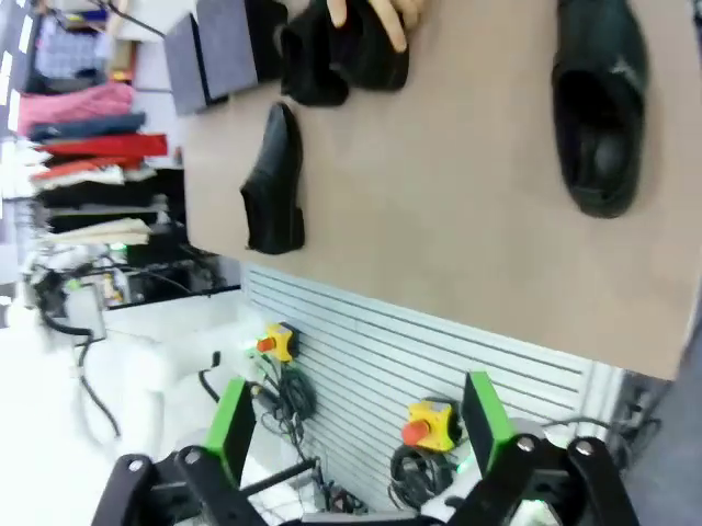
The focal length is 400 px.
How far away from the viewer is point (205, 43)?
721 millimetres

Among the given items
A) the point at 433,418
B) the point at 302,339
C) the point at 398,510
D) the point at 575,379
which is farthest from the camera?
the point at 302,339

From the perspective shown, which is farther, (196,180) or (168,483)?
(196,180)

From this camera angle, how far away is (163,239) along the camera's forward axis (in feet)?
9.543

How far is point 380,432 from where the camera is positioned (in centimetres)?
84.0

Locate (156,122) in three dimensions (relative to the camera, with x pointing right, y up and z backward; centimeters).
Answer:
(-222.6, 170.3, -393.1)

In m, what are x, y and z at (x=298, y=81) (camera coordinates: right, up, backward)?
(-0.075, 0.271, -0.519)

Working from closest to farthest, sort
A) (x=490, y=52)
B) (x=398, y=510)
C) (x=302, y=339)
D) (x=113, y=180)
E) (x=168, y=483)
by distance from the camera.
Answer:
(x=168, y=483), (x=490, y=52), (x=398, y=510), (x=302, y=339), (x=113, y=180)

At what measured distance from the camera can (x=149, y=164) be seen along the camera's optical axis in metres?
2.057

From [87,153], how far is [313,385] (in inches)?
68.88

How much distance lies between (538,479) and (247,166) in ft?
2.749

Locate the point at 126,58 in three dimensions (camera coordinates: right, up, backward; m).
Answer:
(-3.680, 3.485, -5.095)

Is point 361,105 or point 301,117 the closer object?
point 361,105

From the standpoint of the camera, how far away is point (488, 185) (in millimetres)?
434

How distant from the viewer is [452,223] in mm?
478

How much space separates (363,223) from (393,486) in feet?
1.861

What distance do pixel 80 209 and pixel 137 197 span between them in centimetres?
34.8

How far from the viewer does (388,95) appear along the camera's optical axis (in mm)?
517

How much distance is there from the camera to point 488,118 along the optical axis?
0.417m

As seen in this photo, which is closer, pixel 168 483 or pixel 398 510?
pixel 168 483

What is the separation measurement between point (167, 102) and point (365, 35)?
164.67 inches

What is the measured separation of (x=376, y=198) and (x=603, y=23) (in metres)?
0.386

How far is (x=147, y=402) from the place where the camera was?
83.7 centimetres
